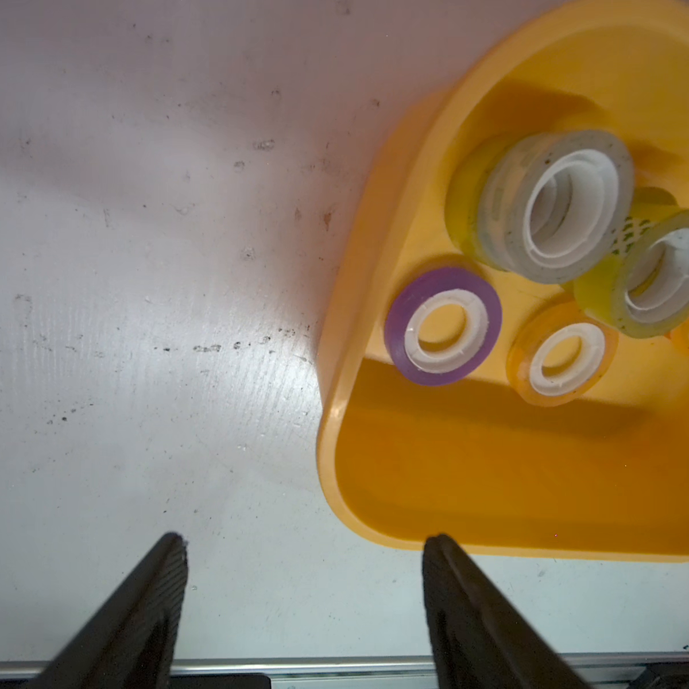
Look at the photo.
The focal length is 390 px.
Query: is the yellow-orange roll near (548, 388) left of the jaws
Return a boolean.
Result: False
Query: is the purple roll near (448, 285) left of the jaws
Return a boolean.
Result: False
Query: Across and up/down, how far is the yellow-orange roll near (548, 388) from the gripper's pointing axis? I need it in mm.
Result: The alignment correction needed for the yellow-orange roll near (548, 388) in the gripper frame is 129mm right and 24mm down.
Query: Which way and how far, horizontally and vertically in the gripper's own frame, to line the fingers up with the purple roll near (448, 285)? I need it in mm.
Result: To center the purple roll near (448, 285) on the tool axis, the gripper moves 64mm right and 33mm up.
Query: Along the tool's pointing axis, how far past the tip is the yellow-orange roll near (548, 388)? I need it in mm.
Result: Along the tool axis, the yellow-orange roll near (548, 388) sits beyond the tool tip by 107mm.
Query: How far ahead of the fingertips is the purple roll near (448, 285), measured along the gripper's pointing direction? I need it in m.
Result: Ignoring sideways offset, the purple roll near (448, 285) is ahead of the fingertips along the tool axis by 0.096m.
